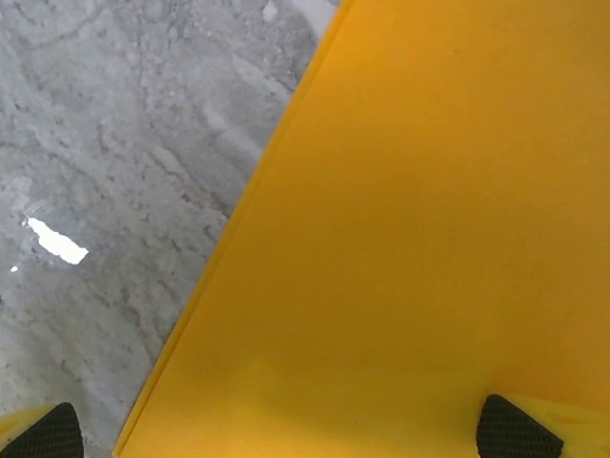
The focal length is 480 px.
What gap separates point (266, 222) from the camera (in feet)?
0.284

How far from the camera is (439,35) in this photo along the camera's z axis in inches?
3.14

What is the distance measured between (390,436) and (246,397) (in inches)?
1.20

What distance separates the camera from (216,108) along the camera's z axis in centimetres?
8.2

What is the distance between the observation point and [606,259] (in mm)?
88

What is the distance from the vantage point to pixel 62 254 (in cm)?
8.8

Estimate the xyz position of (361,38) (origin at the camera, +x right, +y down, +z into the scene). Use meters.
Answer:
(0.009, -0.031, 0.080)

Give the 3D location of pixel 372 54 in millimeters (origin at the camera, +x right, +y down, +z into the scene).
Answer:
(11, -29, 80)

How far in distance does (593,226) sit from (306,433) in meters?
0.067

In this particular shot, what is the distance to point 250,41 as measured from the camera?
80 mm

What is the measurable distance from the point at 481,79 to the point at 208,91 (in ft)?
0.151

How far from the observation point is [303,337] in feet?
0.300

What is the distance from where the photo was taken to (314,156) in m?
0.084

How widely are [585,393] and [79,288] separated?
10.0cm

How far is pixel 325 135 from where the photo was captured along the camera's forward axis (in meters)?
0.083

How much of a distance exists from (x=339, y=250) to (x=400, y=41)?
0.121ft

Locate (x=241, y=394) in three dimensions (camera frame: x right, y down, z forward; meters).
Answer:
(-0.013, 0.033, 0.094)

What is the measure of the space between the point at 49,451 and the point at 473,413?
0.080m
